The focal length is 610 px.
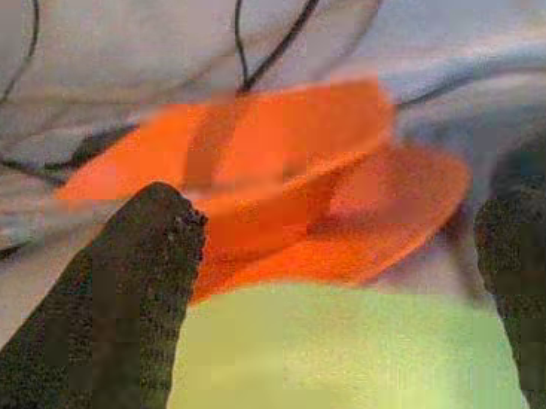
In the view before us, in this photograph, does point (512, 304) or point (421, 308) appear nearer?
point (512, 304)

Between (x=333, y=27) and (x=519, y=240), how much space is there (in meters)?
0.436

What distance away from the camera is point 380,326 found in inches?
9.52

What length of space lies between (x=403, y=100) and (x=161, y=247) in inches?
17.94

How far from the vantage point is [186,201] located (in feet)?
0.321

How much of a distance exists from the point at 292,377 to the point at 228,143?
0.699 feet

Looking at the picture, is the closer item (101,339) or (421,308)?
(101,339)

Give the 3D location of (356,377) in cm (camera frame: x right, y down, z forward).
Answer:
(3.2, 6.5, 22.9)

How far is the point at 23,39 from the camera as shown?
0.528 m

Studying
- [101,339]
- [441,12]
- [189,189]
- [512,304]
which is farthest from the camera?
[441,12]

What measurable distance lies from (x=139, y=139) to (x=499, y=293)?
341 mm

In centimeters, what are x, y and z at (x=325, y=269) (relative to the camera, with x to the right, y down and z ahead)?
(2.6, 3.3, 30.4)

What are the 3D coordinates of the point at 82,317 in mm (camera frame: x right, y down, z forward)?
(-22, 13, 70)

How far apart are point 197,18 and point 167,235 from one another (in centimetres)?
44.6

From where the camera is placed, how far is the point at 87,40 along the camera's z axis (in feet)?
1.711

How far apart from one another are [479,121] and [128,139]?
259 millimetres

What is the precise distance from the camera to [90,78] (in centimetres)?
53.7

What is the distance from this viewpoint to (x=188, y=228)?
9.6cm

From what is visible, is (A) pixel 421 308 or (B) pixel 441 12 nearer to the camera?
(A) pixel 421 308

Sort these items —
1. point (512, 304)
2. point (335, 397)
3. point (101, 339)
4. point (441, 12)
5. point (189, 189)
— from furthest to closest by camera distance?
point (441, 12)
point (189, 189)
point (335, 397)
point (512, 304)
point (101, 339)

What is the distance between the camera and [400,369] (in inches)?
8.84

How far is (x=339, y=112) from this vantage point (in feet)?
1.258

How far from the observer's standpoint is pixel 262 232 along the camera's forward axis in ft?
1.049
